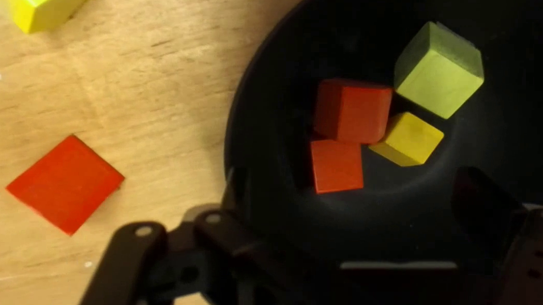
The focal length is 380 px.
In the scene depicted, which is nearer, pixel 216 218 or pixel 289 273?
pixel 289 273

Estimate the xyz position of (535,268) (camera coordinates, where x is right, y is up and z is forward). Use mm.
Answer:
(60, -26, 84)

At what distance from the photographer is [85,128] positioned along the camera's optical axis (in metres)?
0.226

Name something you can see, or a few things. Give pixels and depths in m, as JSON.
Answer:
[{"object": "blocks", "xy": [376, 111], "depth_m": 0.176}, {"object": "bowl", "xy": [534, 90], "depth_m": 0.184}]

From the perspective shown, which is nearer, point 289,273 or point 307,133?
point 289,273

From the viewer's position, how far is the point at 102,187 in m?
0.223

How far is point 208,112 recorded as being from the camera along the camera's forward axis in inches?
8.79

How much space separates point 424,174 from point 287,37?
0.128 m

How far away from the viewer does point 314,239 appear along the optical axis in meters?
0.218

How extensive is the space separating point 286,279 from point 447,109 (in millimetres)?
134

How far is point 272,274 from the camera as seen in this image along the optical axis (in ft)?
0.276

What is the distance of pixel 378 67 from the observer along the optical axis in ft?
0.686

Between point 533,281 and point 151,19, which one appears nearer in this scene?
point 533,281

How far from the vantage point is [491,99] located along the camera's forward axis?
0.672 feet

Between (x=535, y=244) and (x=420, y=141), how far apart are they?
113 millimetres

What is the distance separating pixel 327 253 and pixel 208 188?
0.083 m

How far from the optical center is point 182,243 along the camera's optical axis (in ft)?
0.366

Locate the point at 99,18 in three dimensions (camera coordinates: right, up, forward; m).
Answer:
(-0.091, 0.072, 0.206)
